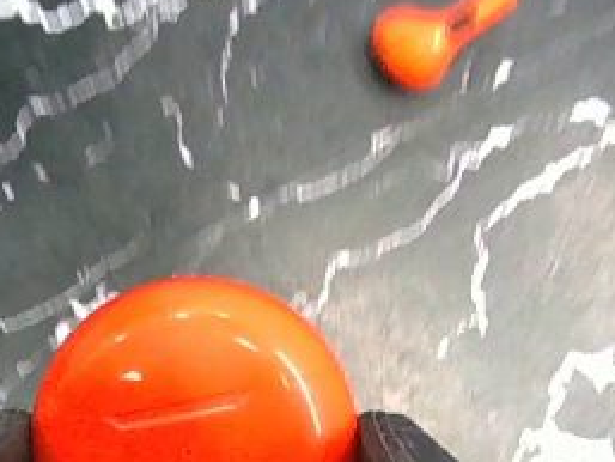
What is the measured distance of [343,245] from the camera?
194mm

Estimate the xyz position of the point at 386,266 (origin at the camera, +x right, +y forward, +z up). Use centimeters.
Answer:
(1.6, 19.4, -0.8)

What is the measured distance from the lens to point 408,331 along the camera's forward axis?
19.2 cm

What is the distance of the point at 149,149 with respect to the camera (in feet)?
0.643

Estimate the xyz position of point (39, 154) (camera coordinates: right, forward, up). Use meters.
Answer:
(-0.056, 0.194, 0.016)

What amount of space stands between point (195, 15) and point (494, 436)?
107 millimetres

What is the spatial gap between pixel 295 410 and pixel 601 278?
91 millimetres

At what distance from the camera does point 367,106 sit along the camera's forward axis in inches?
7.89

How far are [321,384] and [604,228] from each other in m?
0.090

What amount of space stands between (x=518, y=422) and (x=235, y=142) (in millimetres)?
81

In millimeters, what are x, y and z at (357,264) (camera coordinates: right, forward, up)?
(10, 194, -7)

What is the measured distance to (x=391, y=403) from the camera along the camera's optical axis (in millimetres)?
189

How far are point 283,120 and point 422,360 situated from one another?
2.24 inches

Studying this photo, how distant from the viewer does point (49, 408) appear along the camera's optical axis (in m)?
0.131

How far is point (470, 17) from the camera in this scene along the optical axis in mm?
193

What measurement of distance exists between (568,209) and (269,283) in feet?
0.209

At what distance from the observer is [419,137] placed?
7.87 inches

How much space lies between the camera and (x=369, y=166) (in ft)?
0.650
